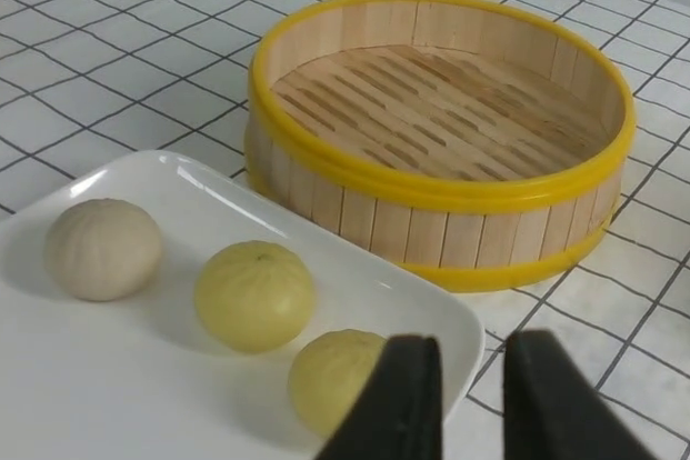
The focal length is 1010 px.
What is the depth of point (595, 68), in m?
0.607
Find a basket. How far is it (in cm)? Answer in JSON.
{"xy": [439, 130], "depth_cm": 58.9}
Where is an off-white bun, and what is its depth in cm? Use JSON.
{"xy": [103, 247], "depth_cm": 47.0}
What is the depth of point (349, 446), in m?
0.089
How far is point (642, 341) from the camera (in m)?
0.508
